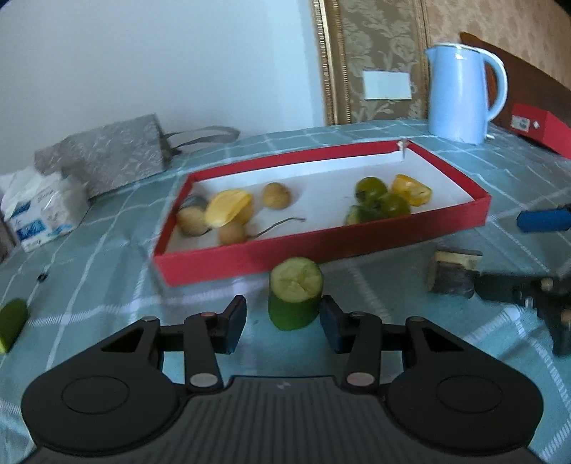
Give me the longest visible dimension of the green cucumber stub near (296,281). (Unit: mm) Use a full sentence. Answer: In the real world, the longest dimension of the green cucumber stub near (296,281) is about 44 millimeters.
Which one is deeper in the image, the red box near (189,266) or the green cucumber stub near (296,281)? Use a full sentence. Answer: Comparing the green cucumber stub near (296,281) with the red box near (189,266), the object at greater depth is the red box.
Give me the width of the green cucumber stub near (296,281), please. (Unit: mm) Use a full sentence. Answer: For the green cucumber stub near (296,281), the width is 28 millimeters.
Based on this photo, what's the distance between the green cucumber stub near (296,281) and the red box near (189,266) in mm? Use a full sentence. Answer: The red box near (189,266) lies at a distance from the green cucumber stub near (296,281) of about 92 millimeters.
